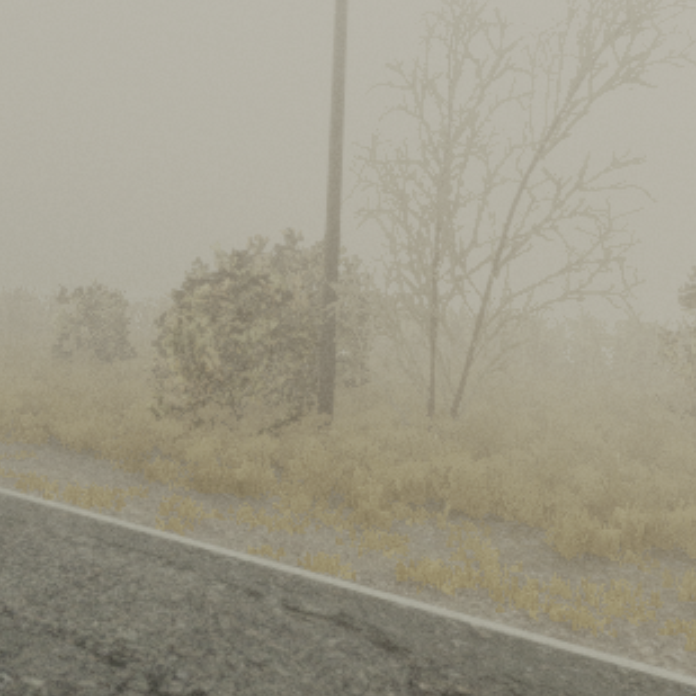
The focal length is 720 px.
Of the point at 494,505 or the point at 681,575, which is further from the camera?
the point at 494,505

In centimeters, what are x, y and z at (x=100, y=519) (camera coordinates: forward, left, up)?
(814, 288, -196)

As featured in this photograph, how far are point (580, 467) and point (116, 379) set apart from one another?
401 inches

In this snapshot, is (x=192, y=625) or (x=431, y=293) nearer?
(x=192, y=625)

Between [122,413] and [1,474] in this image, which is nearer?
[1,474]

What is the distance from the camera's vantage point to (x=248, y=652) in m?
5.66

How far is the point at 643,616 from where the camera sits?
739 centimetres

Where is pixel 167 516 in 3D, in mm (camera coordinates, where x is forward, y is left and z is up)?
(8825, 2258, -2046)

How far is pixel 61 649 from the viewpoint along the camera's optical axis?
17.5 feet

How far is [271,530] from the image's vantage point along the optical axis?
8636mm

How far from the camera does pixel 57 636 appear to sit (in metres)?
5.49

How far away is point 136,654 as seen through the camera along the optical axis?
17.7 ft

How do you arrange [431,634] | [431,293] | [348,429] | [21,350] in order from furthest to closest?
[21,350] > [431,293] > [348,429] > [431,634]

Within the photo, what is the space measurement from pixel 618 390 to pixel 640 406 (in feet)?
3.23

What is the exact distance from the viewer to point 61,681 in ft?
16.2

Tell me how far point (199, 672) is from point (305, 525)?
367cm

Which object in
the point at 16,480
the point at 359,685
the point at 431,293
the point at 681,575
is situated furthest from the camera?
the point at 431,293

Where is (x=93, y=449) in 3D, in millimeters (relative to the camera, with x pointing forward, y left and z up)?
(11342, 4163, -1640)

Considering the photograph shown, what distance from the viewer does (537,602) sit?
7488mm

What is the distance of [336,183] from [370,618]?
862cm

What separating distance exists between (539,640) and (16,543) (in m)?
4.89

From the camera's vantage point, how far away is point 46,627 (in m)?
5.59
